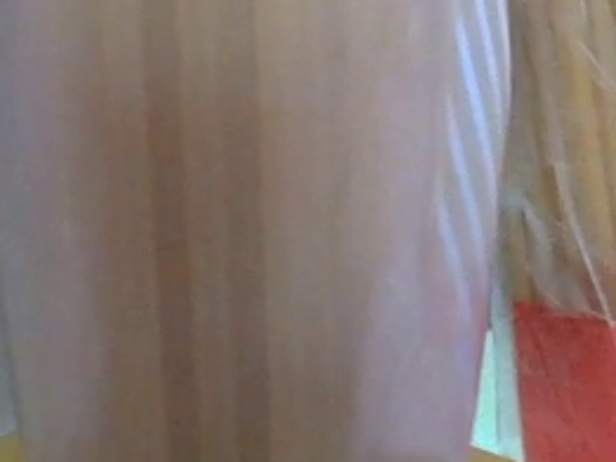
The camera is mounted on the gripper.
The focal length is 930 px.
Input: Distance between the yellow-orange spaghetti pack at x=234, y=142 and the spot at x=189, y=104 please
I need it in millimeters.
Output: The estimated distance from the spot at x=189, y=104 to the yellow-orange spaghetti pack at x=234, y=142 is 3 mm.
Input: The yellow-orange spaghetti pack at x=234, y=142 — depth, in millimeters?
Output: From the viewpoint of this photo, the yellow-orange spaghetti pack at x=234, y=142 is 51 mm away.
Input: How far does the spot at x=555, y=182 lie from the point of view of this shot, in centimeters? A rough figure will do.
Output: In this image, the depth of the spot at x=555, y=182 is roughly 12 cm.
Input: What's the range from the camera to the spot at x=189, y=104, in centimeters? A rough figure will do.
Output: The range from the camera to the spot at x=189, y=104 is 5 cm.
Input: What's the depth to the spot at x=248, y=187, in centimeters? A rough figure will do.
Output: The spot at x=248, y=187 sits 5 cm from the camera.
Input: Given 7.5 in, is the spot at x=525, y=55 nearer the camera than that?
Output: Yes.
